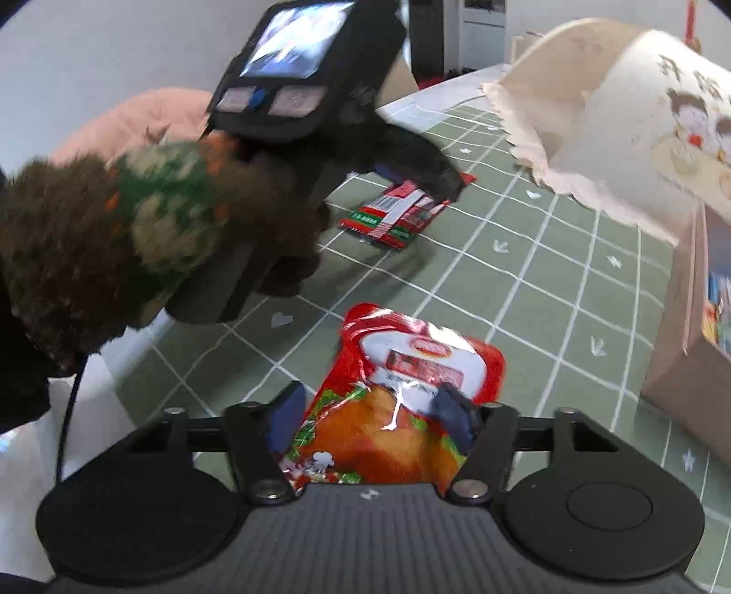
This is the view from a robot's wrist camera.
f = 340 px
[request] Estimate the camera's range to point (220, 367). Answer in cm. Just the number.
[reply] 20.2
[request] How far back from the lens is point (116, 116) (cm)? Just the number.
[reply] 38.6
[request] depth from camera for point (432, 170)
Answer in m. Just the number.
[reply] 0.172
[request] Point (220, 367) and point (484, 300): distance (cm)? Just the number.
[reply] 17.9
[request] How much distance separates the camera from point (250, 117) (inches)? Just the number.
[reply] 4.9
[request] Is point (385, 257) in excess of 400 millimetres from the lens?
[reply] no
